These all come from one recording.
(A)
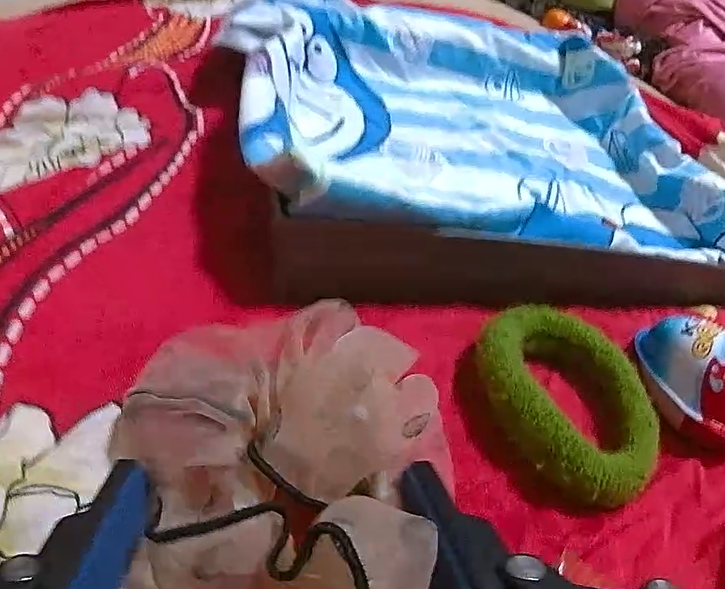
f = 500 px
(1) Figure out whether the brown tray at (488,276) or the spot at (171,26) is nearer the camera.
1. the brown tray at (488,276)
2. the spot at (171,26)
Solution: 1
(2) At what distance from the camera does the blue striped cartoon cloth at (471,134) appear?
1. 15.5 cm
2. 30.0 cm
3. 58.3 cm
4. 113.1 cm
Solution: 2
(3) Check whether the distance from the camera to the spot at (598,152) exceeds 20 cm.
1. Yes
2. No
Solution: 1
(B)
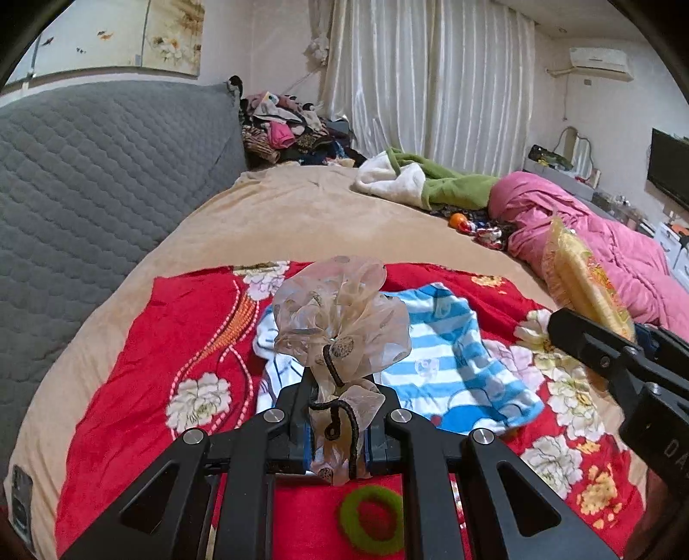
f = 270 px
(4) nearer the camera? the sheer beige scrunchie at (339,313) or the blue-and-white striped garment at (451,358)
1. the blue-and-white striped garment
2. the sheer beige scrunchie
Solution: 2
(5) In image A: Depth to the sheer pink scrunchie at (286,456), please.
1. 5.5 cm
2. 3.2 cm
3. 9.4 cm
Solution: 3
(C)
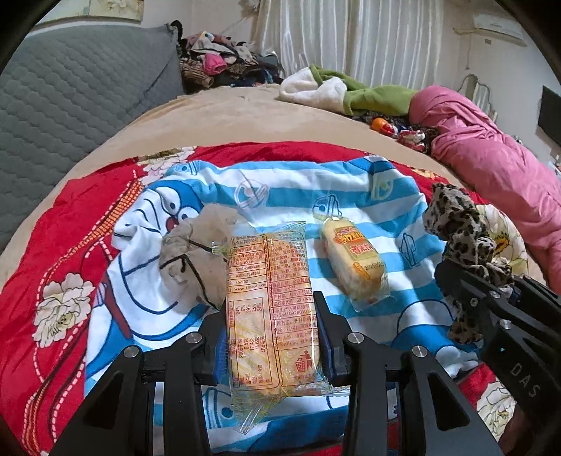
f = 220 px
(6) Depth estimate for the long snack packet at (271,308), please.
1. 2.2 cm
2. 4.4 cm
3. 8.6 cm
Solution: 3
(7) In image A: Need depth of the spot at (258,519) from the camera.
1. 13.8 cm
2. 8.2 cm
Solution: 2
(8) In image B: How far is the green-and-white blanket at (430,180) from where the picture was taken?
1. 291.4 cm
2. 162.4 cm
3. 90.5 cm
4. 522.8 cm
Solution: 3
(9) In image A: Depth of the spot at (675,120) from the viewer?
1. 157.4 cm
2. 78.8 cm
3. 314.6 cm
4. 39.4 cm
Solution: 4
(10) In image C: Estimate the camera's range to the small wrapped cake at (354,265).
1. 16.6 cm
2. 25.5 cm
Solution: 1
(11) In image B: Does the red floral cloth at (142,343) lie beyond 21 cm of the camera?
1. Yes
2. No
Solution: 1
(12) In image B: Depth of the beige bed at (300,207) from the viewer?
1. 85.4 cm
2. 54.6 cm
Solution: 1
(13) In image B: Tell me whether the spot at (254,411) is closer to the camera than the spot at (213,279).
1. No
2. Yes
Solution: 2
